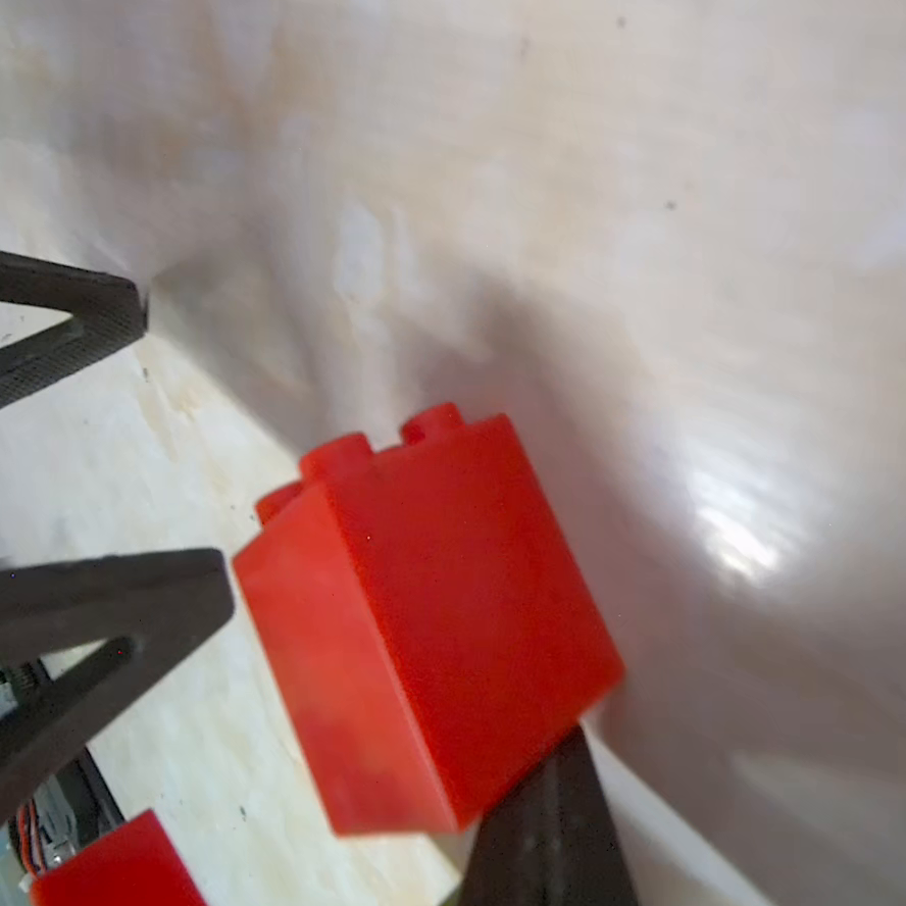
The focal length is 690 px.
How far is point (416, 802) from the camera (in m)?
0.079
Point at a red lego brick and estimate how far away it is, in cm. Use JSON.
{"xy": [418, 600], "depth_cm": 8.2}
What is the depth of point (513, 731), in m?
0.082
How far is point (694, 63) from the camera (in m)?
0.073
